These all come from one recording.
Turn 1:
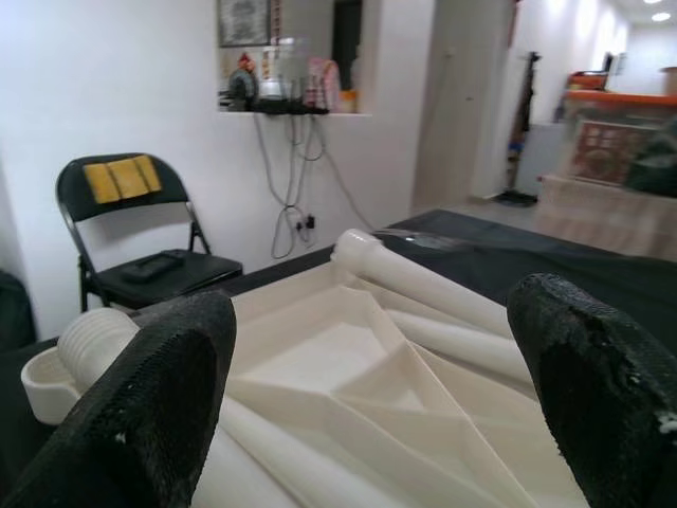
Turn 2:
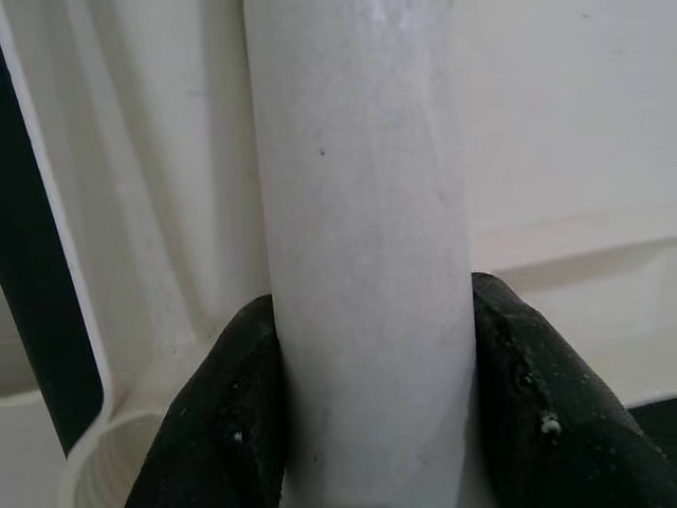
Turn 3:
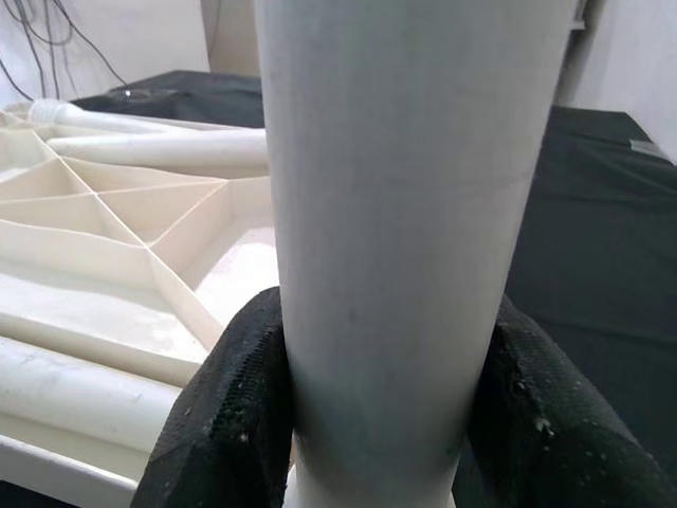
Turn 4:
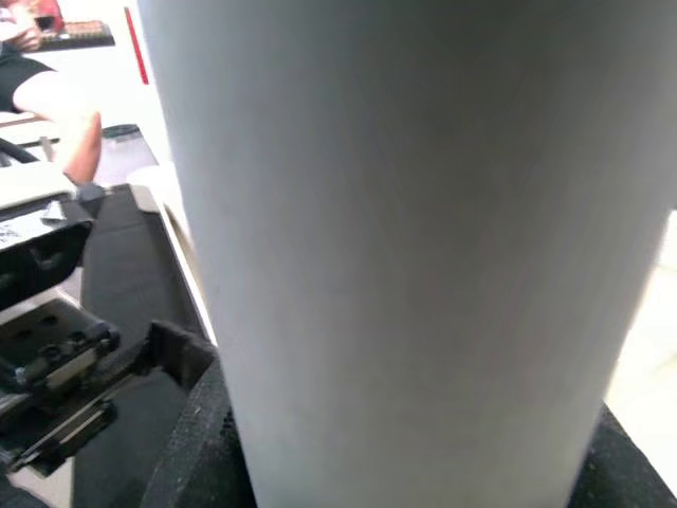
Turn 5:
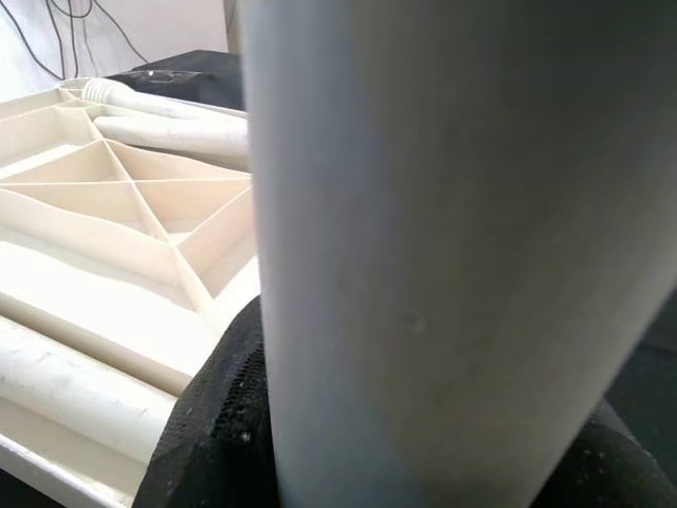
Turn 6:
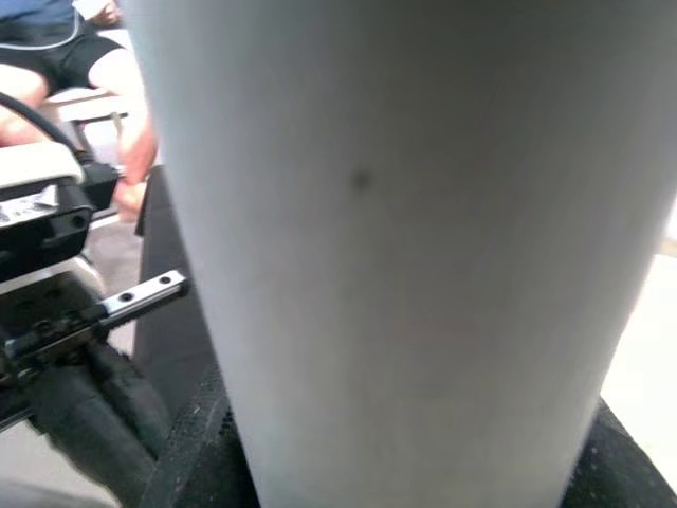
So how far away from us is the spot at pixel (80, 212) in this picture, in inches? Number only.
6
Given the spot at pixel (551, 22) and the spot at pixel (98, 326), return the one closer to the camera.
spot at pixel (551, 22)
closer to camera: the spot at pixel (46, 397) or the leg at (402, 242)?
leg at (402, 242)
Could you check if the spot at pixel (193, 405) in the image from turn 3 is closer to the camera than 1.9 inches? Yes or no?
No
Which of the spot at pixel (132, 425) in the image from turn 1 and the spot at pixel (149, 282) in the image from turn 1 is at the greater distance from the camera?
spot at pixel (149, 282) in the image from turn 1
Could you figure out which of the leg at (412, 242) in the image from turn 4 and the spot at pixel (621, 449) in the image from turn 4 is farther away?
spot at pixel (621, 449) in the image from turn 4
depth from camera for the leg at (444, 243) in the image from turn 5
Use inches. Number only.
2
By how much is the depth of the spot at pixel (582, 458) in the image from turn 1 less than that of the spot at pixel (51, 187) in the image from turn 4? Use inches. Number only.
3
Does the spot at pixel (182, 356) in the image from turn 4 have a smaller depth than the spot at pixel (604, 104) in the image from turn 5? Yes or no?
No
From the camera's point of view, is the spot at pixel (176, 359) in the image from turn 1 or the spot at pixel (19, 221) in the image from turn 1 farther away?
spot at pixel (19, 221) in the image from turn 1
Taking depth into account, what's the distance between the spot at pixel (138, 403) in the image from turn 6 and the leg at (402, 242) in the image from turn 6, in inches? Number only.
6
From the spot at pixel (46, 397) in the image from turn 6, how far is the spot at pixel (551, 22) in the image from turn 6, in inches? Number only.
7
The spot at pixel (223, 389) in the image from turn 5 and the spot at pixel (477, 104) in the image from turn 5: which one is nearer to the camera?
spot at pixel (477, 104) in the image from turn 5
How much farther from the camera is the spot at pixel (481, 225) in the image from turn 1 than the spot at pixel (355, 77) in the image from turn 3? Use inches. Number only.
34
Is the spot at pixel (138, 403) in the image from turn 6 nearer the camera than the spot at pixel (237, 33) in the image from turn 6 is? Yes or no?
No
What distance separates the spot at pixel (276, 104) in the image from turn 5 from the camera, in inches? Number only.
2
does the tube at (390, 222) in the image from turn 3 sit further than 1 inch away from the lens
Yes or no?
Yes
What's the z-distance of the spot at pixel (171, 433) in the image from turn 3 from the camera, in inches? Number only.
2
